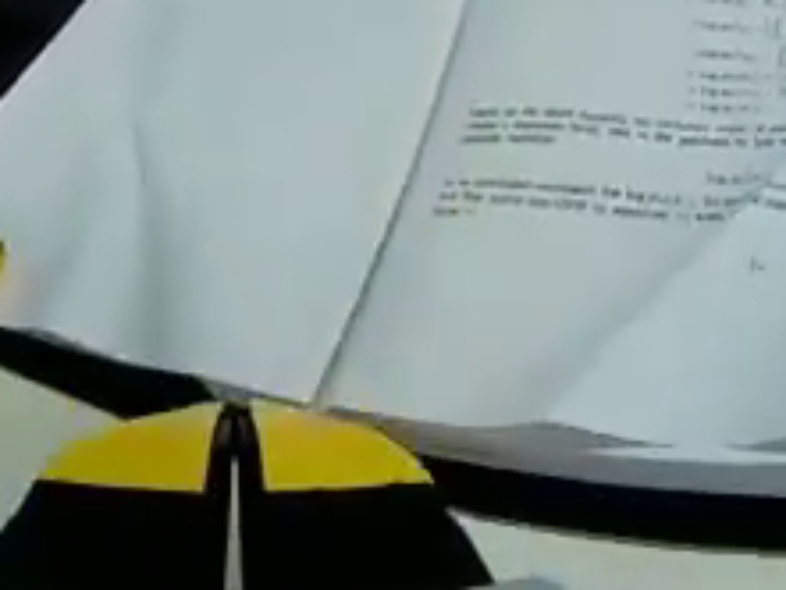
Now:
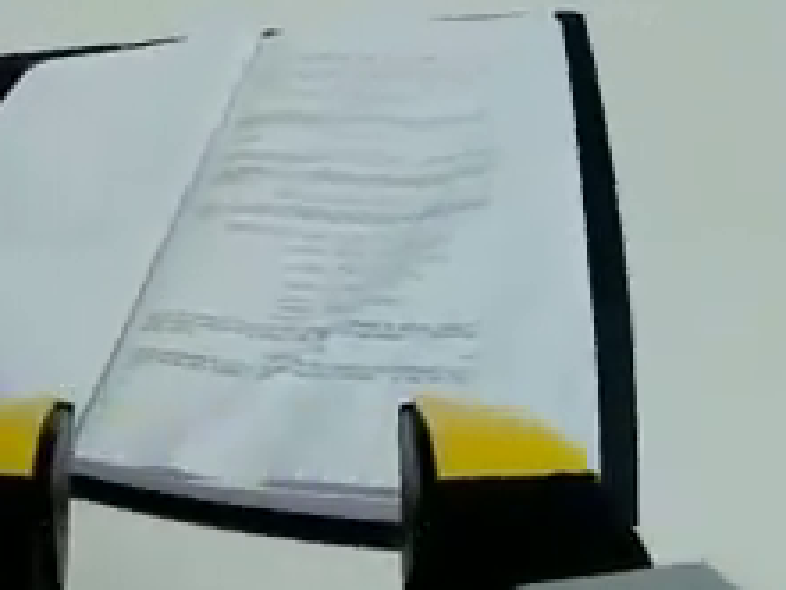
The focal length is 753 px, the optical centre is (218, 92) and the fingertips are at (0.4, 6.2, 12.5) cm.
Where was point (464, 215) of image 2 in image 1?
out of view
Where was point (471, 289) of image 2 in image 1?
out of view
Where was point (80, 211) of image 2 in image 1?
out of view
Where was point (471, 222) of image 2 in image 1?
out of view
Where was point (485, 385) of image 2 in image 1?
out of view
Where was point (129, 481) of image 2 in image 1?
[488, 458]
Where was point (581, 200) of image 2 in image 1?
out of view
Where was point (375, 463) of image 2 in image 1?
out of view
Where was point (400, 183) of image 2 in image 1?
out of view
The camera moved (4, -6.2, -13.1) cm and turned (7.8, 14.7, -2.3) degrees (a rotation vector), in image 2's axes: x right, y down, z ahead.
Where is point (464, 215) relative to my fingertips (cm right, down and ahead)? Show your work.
In image 1: out of view, so can't triangulate
Estimated depth ≈ 29.6 cm
Right of the camera ≈ 10.1 cm
Down from the camera ≈ 5.1 cm
From the fingertips = (right, down, depth) − fingertips = (10.1, 5.1, 29.6) − (0.4, 6.2, 12.5) = (9.7, -1.1, 17.1) cm
Would closing now pinch that exact spot? no
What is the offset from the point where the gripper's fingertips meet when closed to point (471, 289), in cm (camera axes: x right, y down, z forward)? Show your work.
In image 1: out of view, so can't triangulate
Estimated depth ≈ 26.3 cm
Right of the camera ≈ 9.4 cm
Down from the camera ≈ 7.4 cm
From the fingertips = (right, down, depth) − fingertips = (9.4, 7.4, 26.3) − (0.4, 6.2, 12.5) = (9.0, 1.2, 13.8) cm
Would closing now pinch that exact spot? no
